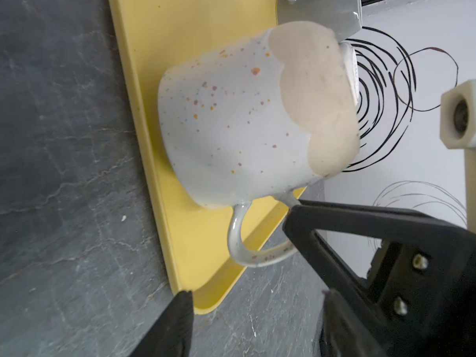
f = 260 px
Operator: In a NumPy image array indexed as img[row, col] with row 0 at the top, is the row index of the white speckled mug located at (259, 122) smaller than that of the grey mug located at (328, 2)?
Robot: no
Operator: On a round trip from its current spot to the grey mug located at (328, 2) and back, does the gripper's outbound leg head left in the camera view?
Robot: no
